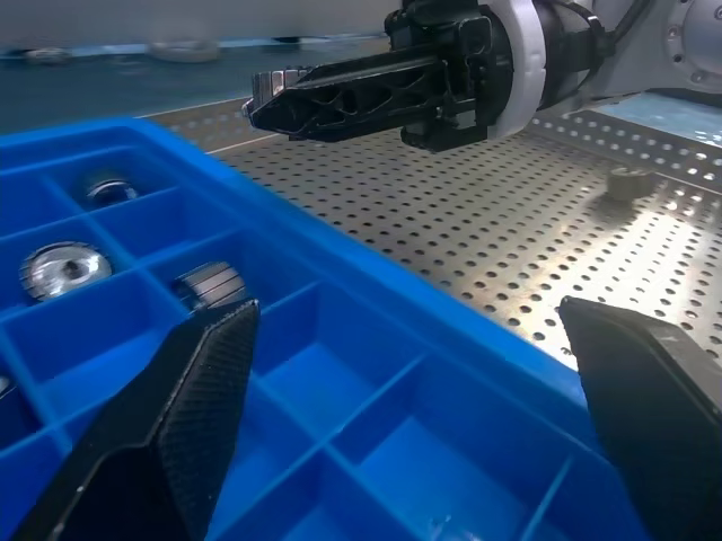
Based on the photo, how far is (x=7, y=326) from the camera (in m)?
0.160

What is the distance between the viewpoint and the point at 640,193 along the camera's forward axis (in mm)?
366

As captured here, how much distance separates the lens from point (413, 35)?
0.184m

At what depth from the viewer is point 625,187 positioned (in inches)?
14.51

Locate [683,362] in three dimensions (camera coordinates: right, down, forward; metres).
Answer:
(0.051, 0.014, 0.069)

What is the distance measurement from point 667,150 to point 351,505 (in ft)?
1.572

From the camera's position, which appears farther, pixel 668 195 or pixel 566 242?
pixel 668 195

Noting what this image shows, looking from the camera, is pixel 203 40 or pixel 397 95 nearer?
pixel 397 95

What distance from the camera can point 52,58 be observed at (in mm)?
524

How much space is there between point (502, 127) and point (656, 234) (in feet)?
0.720

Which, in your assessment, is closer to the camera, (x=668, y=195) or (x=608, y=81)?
(x=608, y=81)

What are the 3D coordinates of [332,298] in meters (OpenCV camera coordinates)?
(-0.013, 0.011, 0.194)

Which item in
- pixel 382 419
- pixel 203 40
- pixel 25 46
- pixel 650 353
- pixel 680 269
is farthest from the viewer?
pixel 203 40

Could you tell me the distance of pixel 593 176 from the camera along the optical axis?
0.417 metres

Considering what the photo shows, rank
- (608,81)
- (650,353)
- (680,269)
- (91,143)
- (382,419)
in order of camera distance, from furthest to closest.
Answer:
(680,269) → (91,143) → (608,81) → (382,419) → (650,353)

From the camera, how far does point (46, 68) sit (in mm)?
522

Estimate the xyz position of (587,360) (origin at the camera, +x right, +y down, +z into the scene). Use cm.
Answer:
(4.7, 1.8, 9.2)

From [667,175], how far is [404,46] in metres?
0.381

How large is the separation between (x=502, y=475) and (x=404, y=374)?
0.050 m

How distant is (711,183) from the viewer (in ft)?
1.366

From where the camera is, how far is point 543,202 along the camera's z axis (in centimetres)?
36.0

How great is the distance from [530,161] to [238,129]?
0.923 ft

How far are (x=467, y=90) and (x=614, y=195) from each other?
0.259 metres
